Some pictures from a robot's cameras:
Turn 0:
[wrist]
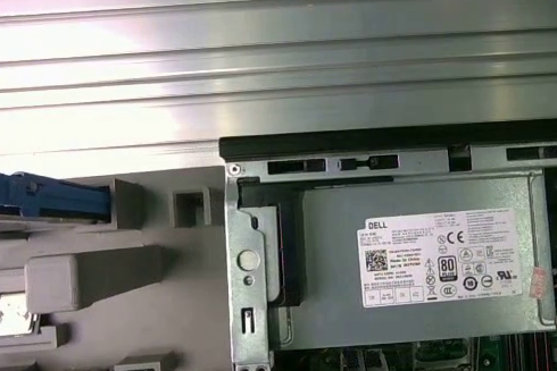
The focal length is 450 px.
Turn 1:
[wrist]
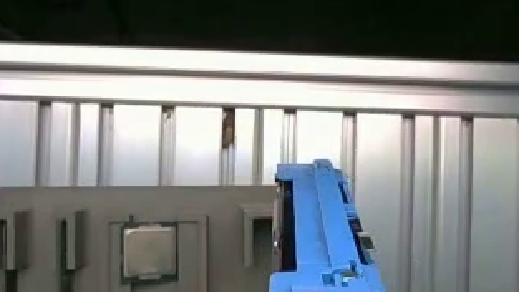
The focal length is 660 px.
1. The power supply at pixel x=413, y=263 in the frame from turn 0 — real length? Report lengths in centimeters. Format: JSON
{"answer_cm": 11.8}
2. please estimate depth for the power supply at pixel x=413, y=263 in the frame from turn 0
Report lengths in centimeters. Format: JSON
{"answer_cm": 21.6}
